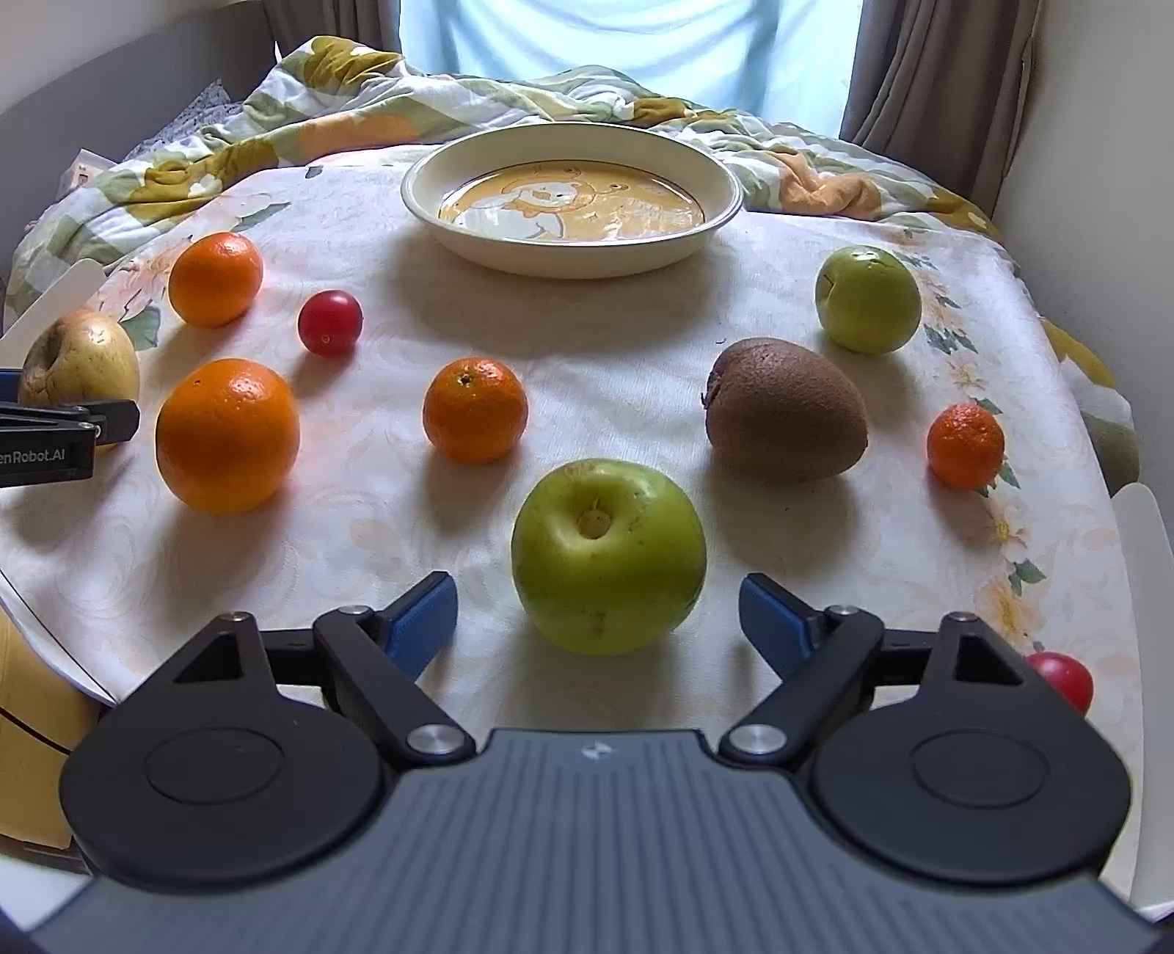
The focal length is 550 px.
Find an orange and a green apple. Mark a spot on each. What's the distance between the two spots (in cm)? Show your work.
Orange: pixel (226, 428), depth ≈ 14.9 cm
Green apple: pixel (609, 541), depth ≈ 12.7 cm
Offset in the image plane ≈ 12.6 cm
Depth offset = 14.9 - 12.7 = 2.2 cm
Straight-line distance = √(offset in the image plane² + depth offset²) = √(12.6² + 2.2²) = 12.8 cm
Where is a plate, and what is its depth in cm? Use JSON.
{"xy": [666, 197], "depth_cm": 33.0}
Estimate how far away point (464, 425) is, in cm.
17.9
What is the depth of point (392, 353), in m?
0.232
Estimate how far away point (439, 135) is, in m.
0.839
